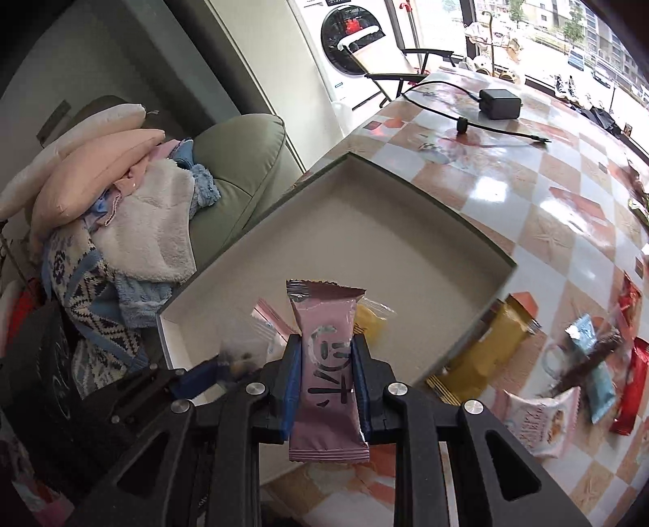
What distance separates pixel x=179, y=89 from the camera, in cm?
61.2 centimetres

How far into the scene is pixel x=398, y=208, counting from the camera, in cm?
23.6 centimetres

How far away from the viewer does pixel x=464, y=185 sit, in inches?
9.1 inches

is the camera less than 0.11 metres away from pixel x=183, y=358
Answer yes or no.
no

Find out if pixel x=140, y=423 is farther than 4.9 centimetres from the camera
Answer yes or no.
yes

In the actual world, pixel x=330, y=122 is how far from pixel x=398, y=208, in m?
0.919 metres

